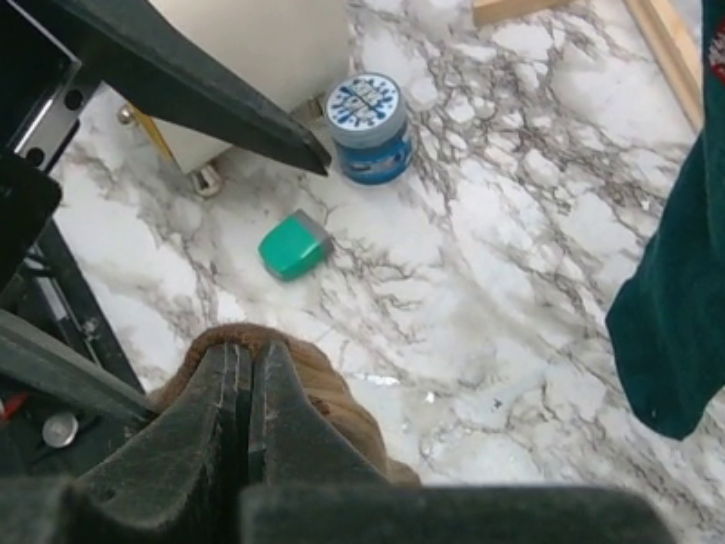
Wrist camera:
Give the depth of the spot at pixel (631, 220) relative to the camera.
Maybe 56.1 cm.

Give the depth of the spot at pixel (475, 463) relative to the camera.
Maybe 49.2 cm.

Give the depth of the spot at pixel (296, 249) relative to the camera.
Maybe 57.3 cm.

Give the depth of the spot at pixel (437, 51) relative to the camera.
Maybe 67.9 cm.

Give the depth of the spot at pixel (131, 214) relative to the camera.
Maybe 64.9 cm.

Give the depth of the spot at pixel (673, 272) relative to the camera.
Maybe 29.3 cm.

